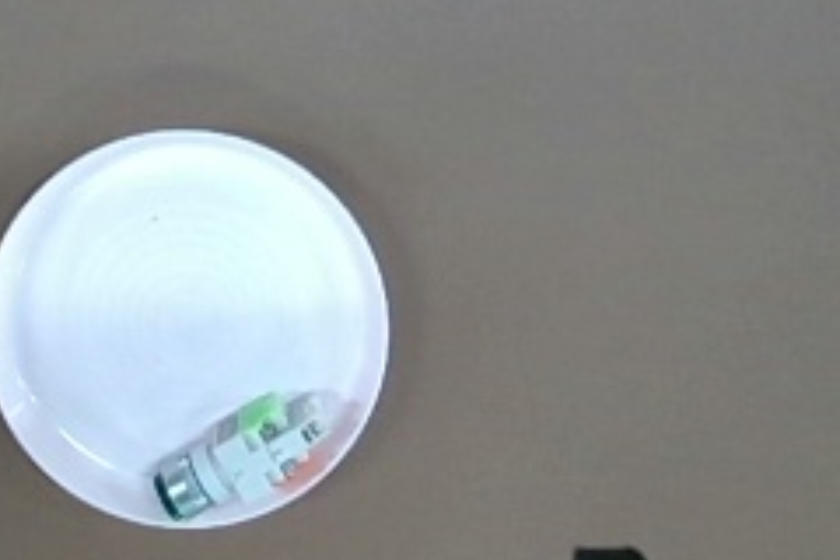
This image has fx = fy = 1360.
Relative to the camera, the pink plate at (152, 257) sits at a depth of 0.63m.
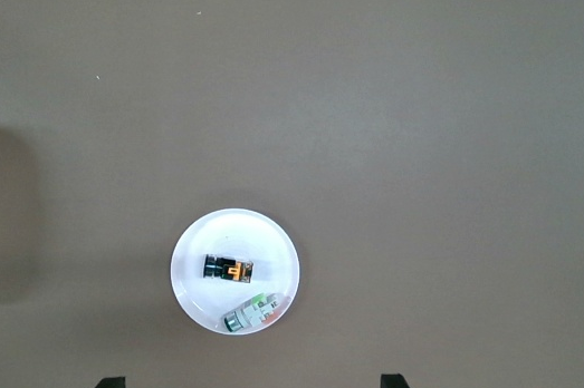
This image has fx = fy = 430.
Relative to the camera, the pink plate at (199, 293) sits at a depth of 0.64m.
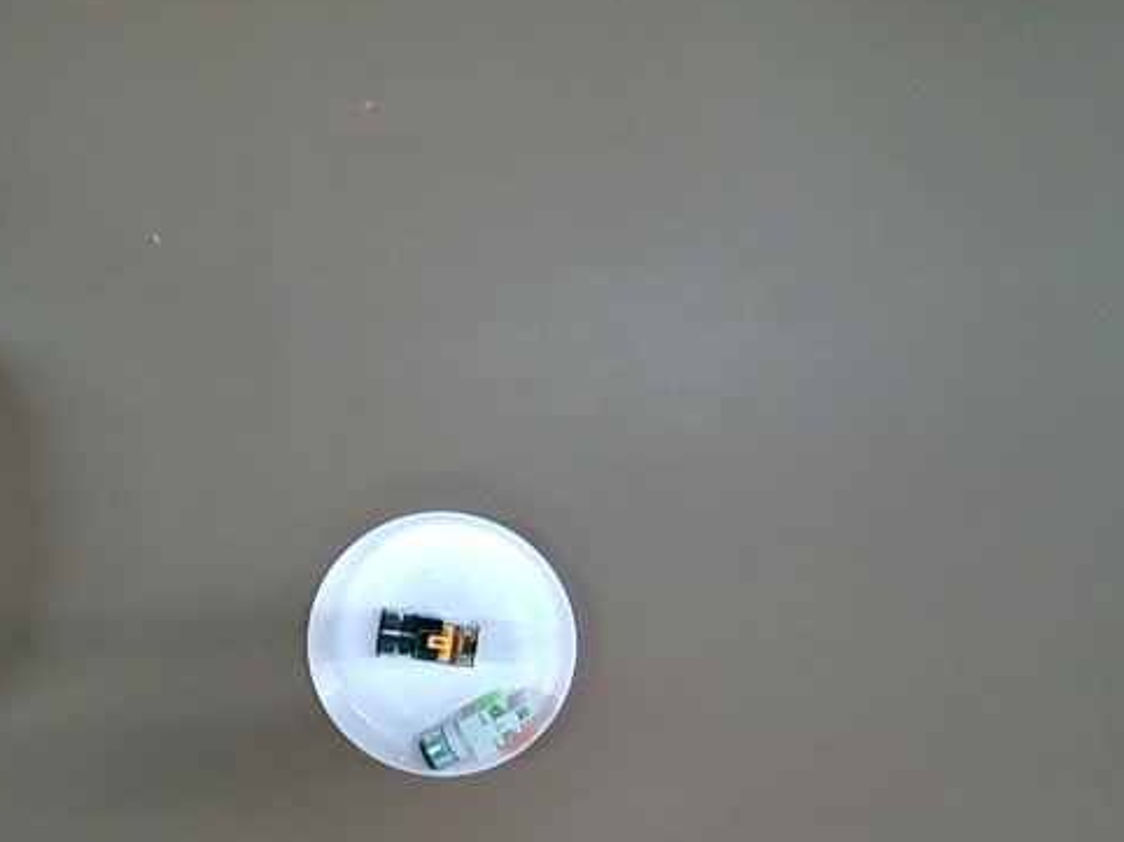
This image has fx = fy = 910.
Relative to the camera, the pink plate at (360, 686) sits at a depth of 0.64m.
